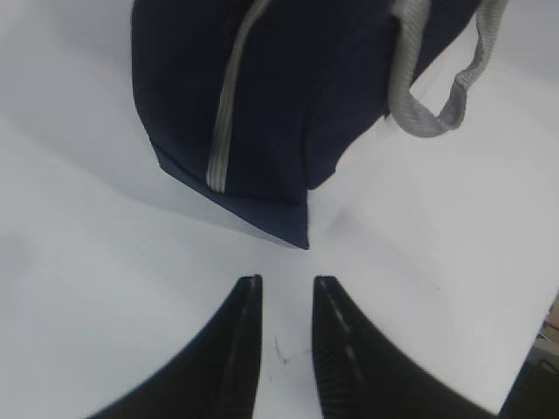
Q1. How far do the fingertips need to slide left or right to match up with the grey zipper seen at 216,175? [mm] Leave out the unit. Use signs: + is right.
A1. -47

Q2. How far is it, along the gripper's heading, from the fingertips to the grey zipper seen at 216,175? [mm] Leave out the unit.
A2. 176

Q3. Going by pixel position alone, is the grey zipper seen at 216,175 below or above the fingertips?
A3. above

